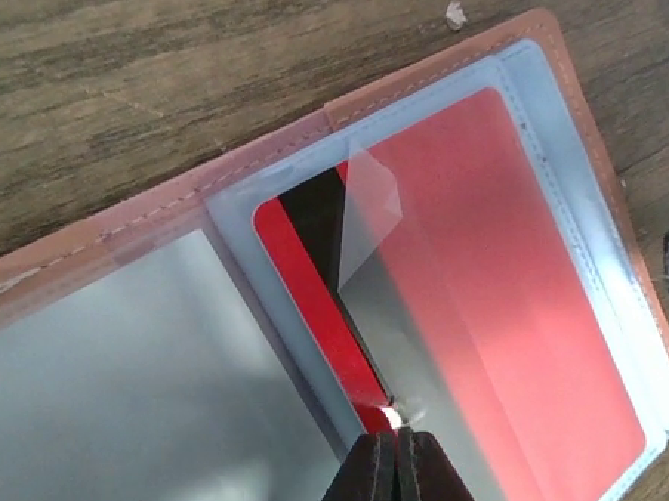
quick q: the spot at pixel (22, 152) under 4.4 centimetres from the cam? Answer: No.
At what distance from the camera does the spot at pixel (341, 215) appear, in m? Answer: 0.093 metres.
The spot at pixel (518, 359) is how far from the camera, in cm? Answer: I'd say 10.6 centimetres.
